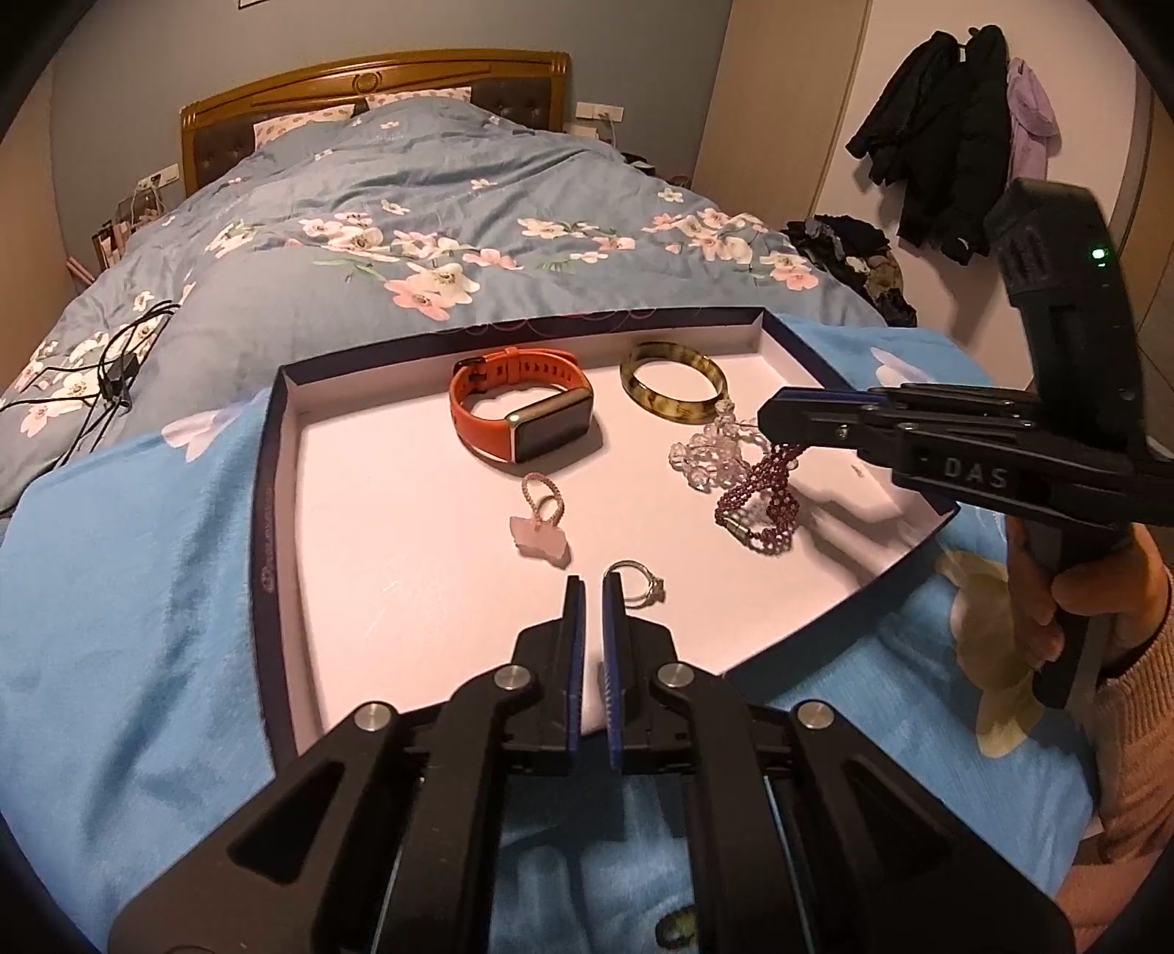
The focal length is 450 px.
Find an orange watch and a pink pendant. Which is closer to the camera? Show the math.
Orange watch: pixel (552, 422), depth ≈ 18.8 cm
Pink pendant: pixel (536, 538), depth ≈ 16.6 cm
Compare the depths: 16.6 < 18.8
Closer: pink pendant
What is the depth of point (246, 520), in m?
0.149
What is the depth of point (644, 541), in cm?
17.7
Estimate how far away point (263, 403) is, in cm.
19.0
